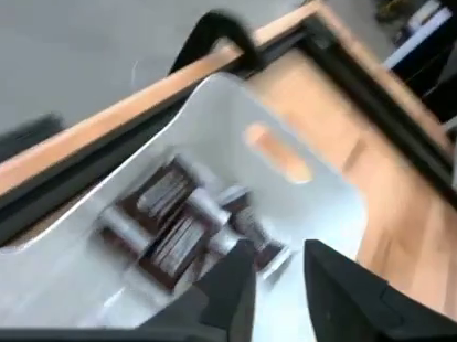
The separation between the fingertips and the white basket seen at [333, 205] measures 153 mm.
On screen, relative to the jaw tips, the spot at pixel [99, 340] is lower.
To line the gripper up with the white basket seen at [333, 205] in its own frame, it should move 50 mm to the right and 40 mm down.
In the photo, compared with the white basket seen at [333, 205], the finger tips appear lower.
